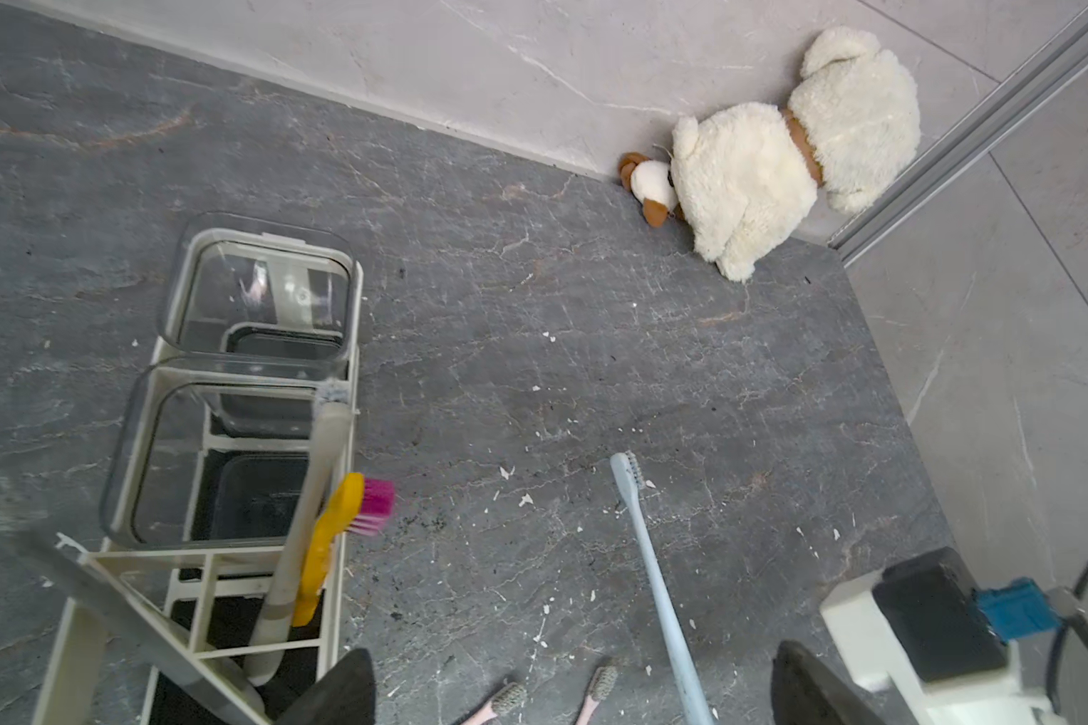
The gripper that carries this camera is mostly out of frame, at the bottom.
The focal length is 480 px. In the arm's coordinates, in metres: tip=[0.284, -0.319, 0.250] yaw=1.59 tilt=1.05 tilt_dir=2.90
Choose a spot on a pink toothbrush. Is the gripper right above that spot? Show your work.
Pink toothbrush: at (508, 699)
Spot straight below the gripper: (413, 696)
Error right in the image ≈ 0.055 m
Error up in the image ≈ -0.001 m
Image right, in the arm's axes = (cos(yaw), sin(yaw)) = (cos(1.59), sin(1.59)) = (-0.019, 1.000)
Image up, in the arm's axes = (-sin(yaw), cos(yaw)) = (-1.000, -0.019)
Move = error right × image right + error up × image up = 0.055 × (-0.019, 1.000) + (-0.001) × (-1.000, -0.019) = (0.000, 0.055) m
Target = tip + move = (0.284, -0.319) + (0.000, 0.055) = (0.284, -0.264) m
Length of the move = √(0.000² + 0.055²) = 0.055 m
Lined up (within 0.02 m)? 0.055 ≥ 0.02, so no
